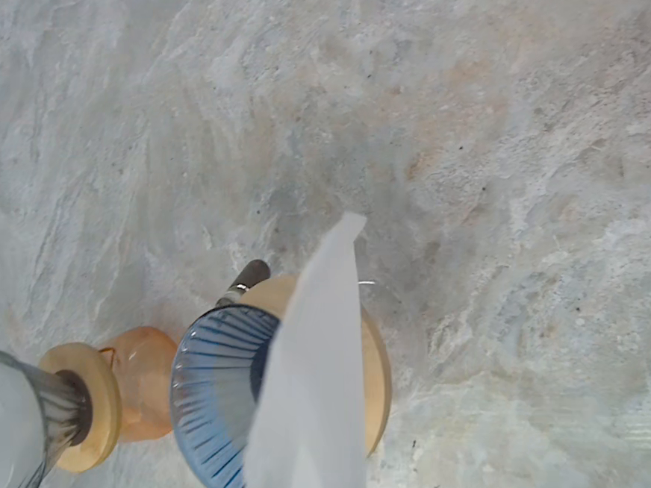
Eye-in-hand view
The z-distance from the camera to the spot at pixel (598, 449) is 32.9 centimetres.
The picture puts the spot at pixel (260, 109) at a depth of 46.6 centimetres.
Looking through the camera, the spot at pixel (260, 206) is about 46.5 centimetres away.
